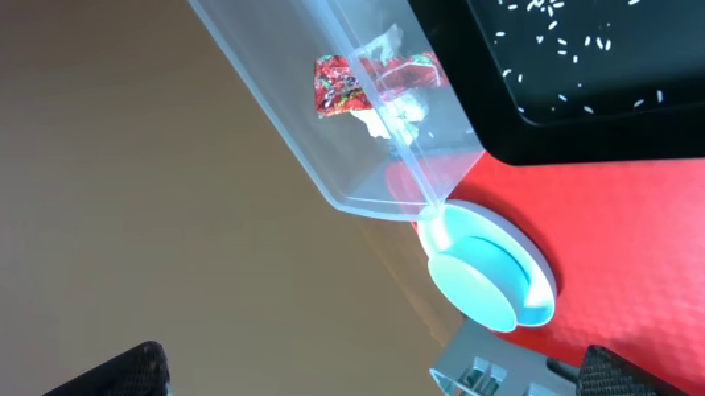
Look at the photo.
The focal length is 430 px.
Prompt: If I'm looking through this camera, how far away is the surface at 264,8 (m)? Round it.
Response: 0.42 metres

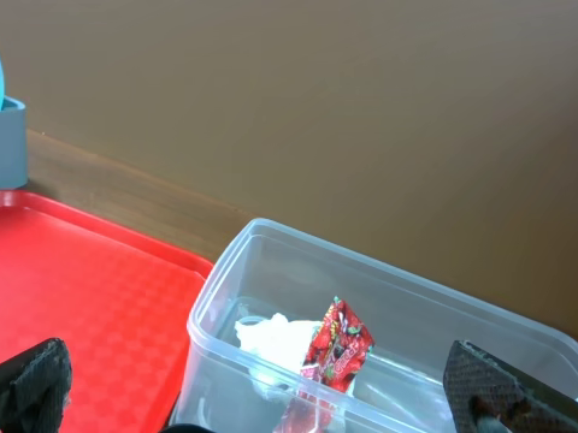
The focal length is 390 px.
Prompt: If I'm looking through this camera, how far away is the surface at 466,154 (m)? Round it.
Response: 0.55 metres

